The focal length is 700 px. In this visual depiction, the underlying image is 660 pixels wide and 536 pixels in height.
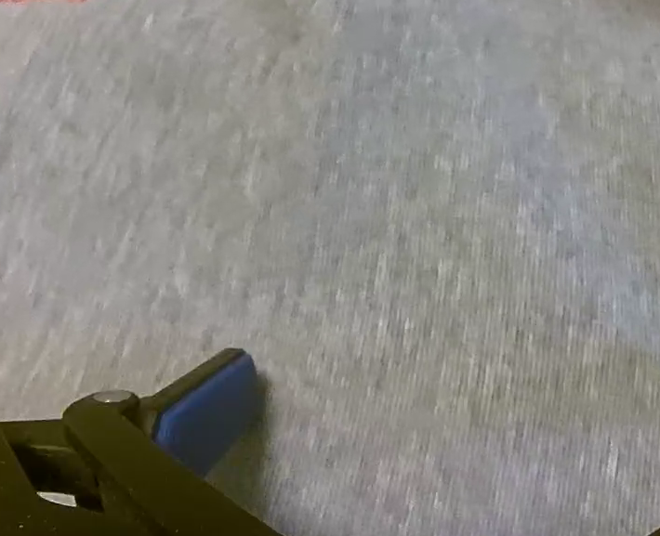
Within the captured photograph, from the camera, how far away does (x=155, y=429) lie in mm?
104

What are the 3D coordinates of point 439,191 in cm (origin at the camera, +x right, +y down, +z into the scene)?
(2.6, -1.9, 16.8)

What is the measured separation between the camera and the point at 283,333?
16.4cm

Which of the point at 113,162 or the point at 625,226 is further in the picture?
the point at 113,162

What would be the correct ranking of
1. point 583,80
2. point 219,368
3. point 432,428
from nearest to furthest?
point 219,368 → point 432,428 → point 583,80

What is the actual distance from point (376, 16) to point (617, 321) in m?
0.108

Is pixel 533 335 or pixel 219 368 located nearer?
pixel 219 368

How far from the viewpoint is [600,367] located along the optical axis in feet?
0.482

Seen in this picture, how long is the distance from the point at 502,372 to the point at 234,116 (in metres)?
0.096

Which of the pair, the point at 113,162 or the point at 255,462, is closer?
the point at 255,462

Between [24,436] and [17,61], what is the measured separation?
6.14 inches

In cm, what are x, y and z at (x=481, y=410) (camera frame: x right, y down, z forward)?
(3.2, 3.1, 14.8)

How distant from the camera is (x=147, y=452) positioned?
8.8cm

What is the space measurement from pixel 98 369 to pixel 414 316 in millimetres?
80

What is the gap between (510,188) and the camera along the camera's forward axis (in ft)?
0.546

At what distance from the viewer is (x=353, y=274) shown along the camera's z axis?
16.6 cm

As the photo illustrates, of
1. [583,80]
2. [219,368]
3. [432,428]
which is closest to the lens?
[219,368]

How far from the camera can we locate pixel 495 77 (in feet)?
0.589

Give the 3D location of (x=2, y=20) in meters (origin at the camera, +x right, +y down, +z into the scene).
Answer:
(-0.118, -0.081, 0.215)

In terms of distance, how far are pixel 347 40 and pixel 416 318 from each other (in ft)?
0.267

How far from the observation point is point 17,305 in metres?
0.179

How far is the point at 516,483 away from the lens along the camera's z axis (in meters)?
0.140
